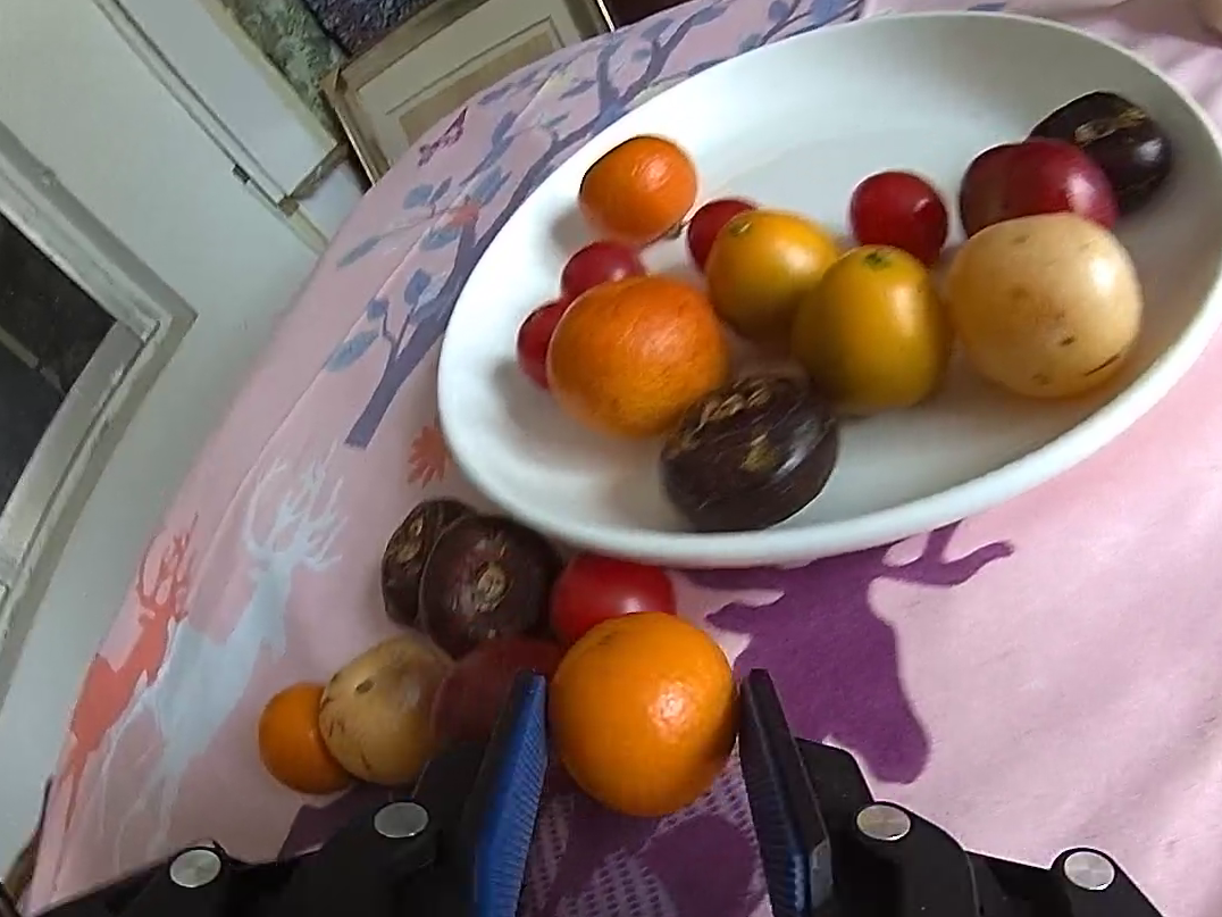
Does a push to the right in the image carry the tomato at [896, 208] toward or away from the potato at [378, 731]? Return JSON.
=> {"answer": "away from"}
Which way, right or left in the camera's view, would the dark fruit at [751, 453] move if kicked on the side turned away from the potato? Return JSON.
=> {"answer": "left"}
